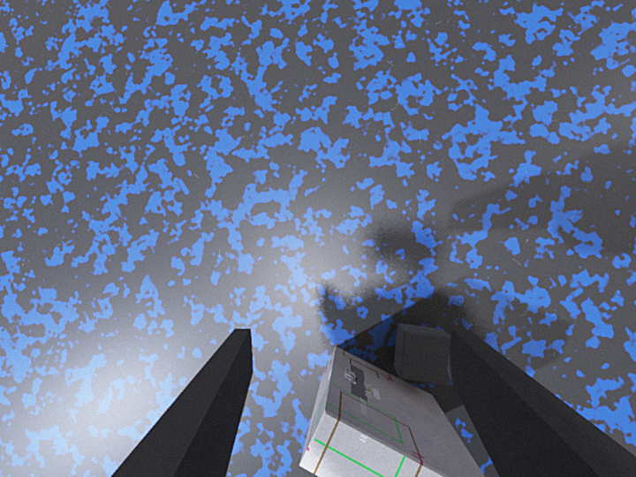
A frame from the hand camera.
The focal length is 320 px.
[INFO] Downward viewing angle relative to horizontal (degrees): 82 deg
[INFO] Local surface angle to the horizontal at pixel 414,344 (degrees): 0 deg
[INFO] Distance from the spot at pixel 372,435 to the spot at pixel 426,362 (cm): 8 centimetres
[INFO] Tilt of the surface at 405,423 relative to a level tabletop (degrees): 90 deg
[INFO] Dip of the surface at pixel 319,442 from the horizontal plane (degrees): 0 deg
